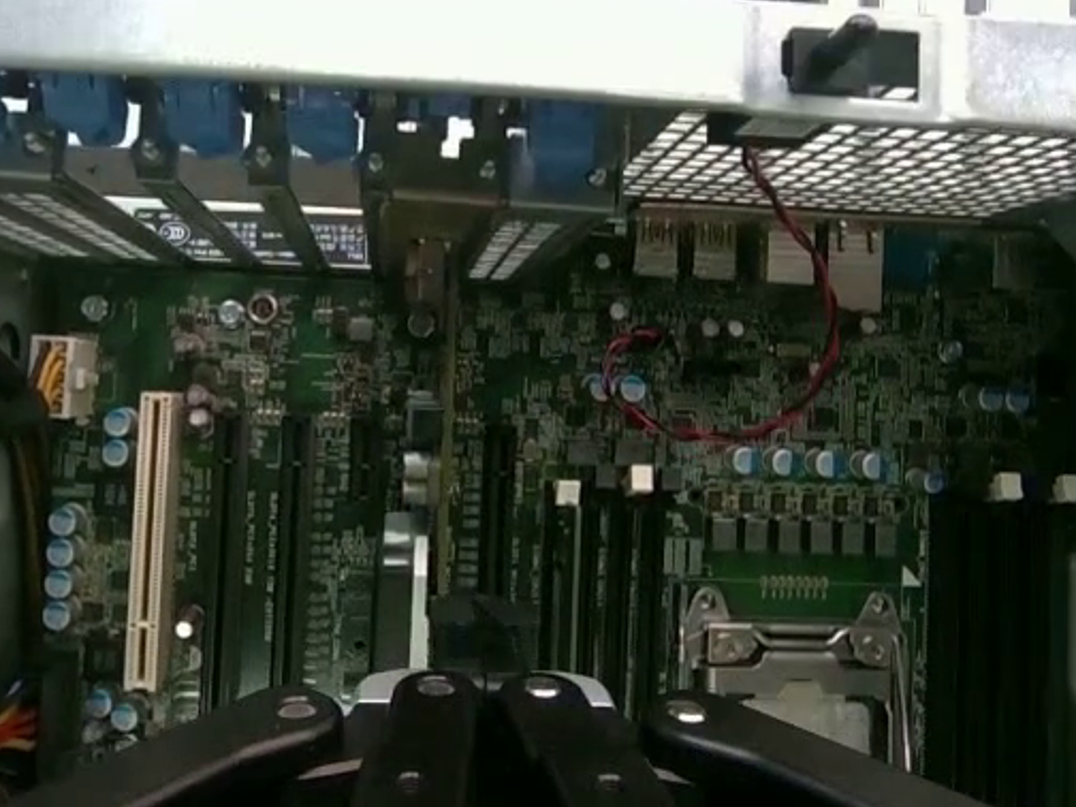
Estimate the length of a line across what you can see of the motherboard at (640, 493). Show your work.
True size ≈ 29.3 cm
Edges: (55, 490), (1024, 495)
Size in the image = √((1024 - 55)² + (495 - 490)²) = 969 px
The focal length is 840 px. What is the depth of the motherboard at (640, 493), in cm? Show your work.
Distance from the camera = focal length × true size / size in the image = 840 × 29.3 / 969 = 25.4 cm
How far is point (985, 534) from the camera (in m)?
0.264
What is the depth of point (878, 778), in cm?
8.6
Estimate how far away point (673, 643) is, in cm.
25.9
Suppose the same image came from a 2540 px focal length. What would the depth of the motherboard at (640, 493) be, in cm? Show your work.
Distance from the camera = focal length × true size / size in the image = 2540 × 29.3 / 969 = 76.8 cm
